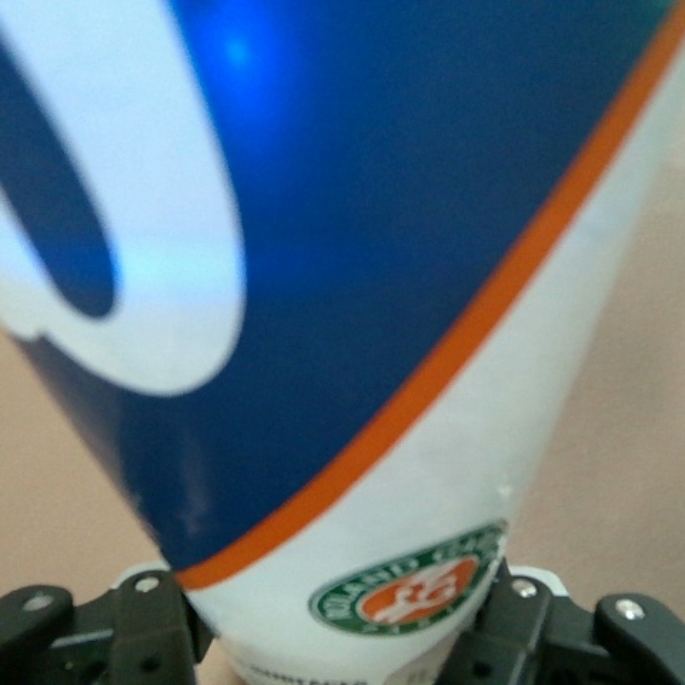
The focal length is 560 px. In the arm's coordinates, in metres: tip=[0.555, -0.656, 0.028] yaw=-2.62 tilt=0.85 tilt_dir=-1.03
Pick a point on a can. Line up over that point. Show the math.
Can: pixel (353, 216)
Spot straight below the gripper: (357, 589)
Error right in the image ≈ 0.012 m
Error up in the image ≈ -0.021 m, after correcting for the viewing angle (in raw pixels, the point is above the landing spot)
Image right, in the arm's axes = (cos(yaw), sin(yaw)) = (cos(-2.62), sin(-2.62)) = (-0.867, -0.498)
Image up, in the arm's axes = (-sin(yaw), cos(yaw)) = (0.498, -0.867)
Move = error right · image right + error up · image up = 0.012 · (-0.867, -0.498) + (-0.021) · (0.498, -0.867) = (-0.021, 0.012) m
Goal = tip + move = (0.555, -0.656) + (-0.021, 0.012) = (0.534, -0.644) m
Length of the move = √((-0.021)² + 0.012²) = 0.024 m
Lined up before moving (within 0.02 m)? 0.024 ≥ 0.02, so no
